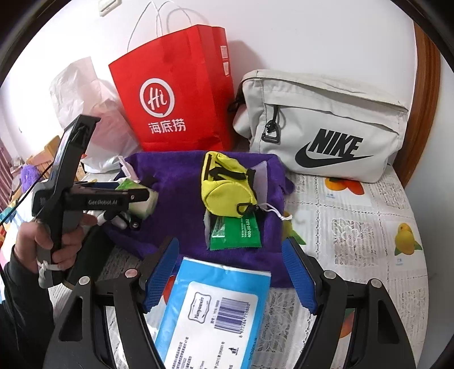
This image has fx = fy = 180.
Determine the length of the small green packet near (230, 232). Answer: about 5.4 centimeters
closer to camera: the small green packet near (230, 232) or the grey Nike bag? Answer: the small green packet
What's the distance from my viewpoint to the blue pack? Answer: about 11.8 centimeters
